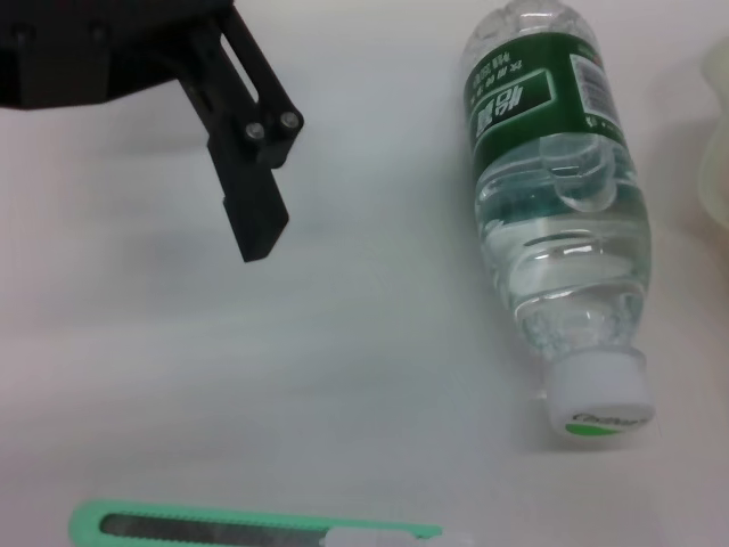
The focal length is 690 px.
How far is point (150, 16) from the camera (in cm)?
17.0
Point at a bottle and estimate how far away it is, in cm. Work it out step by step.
Location: (560, 207)
Opposite edges: (478, 232), (643, 202)
Apparent span = sqrt((643 - 478)**2 + (232 - 202)**2) = 168 px
Actual span ~ 5.7 cm
Depth = focal length * actual span / apparent span = 690 * 5.7 / 168 = 23.4 cm
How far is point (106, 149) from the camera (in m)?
0.311
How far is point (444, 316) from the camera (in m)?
0.271
